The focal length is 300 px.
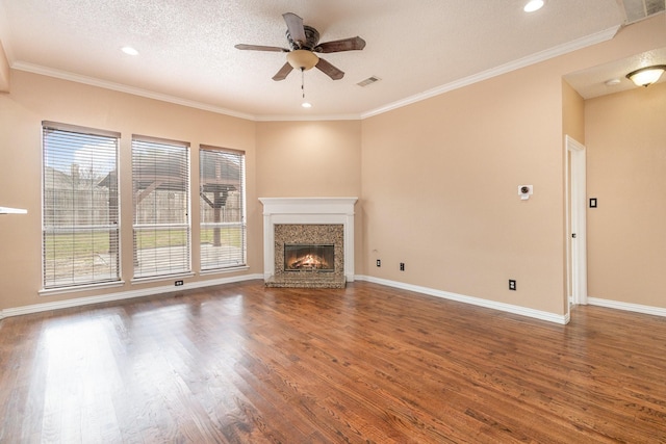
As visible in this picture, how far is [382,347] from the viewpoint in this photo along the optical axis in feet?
9.03

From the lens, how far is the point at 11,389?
6.90ft

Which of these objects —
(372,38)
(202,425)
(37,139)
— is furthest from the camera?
(37,139)

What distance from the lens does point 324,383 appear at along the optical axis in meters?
2.18

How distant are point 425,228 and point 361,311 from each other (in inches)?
67.0

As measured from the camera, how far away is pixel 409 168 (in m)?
4.80

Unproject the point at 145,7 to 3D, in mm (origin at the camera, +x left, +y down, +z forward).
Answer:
(1646, -1879, 2609)

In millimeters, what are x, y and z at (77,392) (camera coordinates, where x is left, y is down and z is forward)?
(1780, 1189, 2074)

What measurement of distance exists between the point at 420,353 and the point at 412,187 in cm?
277

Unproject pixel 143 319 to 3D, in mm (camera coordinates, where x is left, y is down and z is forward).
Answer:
(2217, 1142, 3475)

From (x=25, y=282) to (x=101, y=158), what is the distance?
1.78 metres

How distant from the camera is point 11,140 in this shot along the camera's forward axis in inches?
139

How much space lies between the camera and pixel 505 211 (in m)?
3.72

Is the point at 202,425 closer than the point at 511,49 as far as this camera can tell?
Yes

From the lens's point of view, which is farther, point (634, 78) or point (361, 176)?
point (361, 176)

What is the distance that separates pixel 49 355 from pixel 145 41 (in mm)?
3144

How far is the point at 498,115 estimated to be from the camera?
3756 mm

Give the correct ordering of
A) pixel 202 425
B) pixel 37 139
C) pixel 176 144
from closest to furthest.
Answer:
1. pixel 202 425
2. pixel 37 139
3. pixel 176 144

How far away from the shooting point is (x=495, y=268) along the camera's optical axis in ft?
12.6

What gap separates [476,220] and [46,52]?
553cm

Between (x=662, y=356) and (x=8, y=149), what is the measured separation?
7.03 meters

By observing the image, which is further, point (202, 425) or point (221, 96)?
point (221, 96)

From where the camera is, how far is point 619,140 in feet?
12.2
